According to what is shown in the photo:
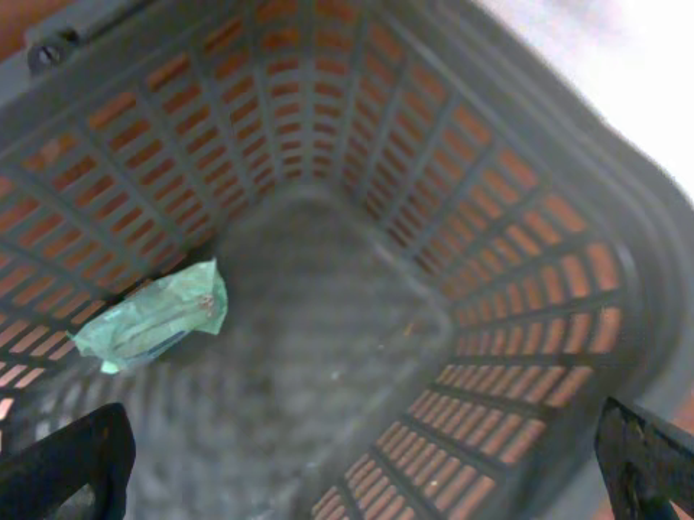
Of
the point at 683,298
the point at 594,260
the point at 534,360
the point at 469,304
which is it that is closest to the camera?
the point at 683,298

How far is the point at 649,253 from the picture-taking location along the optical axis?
20.8 centimetres

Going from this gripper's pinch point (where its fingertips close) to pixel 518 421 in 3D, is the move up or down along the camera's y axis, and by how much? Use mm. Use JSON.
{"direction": "down", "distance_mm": 51}

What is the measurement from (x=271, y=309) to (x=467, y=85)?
0.268 meters

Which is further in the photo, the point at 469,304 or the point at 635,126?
the point at 635,126

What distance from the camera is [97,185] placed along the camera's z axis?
0.282 m

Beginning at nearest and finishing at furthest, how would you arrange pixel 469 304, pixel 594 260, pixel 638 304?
pixel 638 304 < pixel 594 260 < pixel 469 304

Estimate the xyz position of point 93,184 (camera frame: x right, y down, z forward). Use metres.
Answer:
(-0.148, -0.044, 0.279)

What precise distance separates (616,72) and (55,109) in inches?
18.59

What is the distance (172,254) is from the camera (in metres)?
0.406

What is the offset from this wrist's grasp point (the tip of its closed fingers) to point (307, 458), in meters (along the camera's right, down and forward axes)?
(-0.037, 0.137, 0.309)

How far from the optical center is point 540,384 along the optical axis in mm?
255

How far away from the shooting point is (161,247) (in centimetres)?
38.5

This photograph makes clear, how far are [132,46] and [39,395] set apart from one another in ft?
1.033

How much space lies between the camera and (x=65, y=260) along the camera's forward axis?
1.029 feet

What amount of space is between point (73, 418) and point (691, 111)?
0.614 m

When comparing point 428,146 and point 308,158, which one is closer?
point 428,146

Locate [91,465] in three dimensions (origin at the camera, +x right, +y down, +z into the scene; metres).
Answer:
(-0.045, 0.037, 0.084)

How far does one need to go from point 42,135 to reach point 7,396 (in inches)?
9.92

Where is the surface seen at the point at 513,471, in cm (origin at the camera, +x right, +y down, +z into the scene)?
(7.8, 9.9, 21.4)

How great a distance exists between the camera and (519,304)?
1.065 feet

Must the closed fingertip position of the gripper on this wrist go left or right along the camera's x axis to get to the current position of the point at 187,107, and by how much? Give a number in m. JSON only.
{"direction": "left", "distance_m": 0.099}

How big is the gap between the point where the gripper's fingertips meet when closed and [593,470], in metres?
0.132

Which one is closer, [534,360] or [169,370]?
[534,360]

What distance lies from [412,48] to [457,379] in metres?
0.245

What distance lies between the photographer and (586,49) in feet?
1.484

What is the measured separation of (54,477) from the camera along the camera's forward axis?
7.5cm
